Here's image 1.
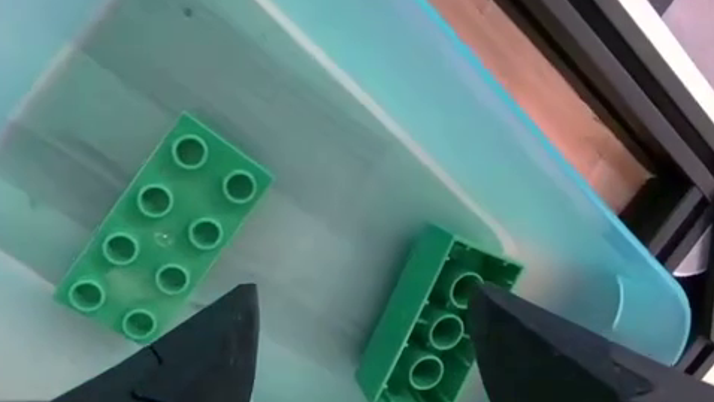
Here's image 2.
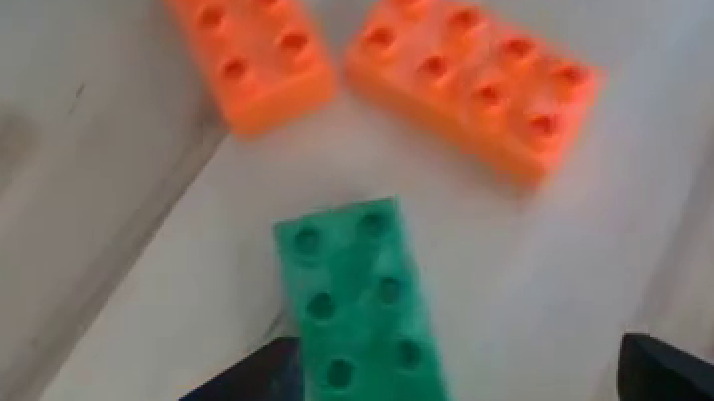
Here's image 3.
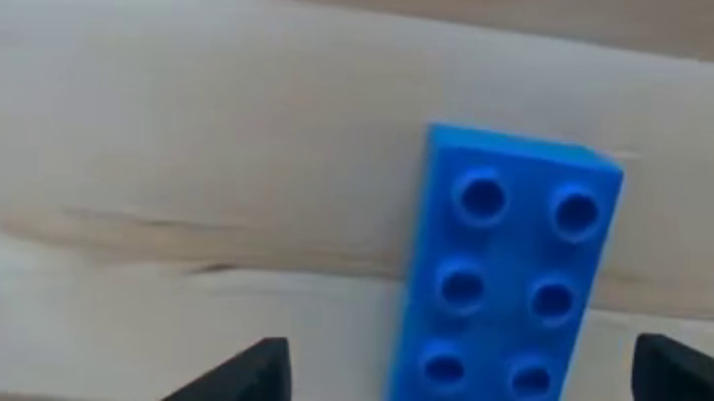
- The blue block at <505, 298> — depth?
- 12.8 cm.
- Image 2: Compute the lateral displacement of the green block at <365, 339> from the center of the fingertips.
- 2.1 cm left.
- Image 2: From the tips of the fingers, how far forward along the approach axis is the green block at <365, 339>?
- 4.7 cm.
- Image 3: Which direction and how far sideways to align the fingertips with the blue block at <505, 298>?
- 0.9 cm right.
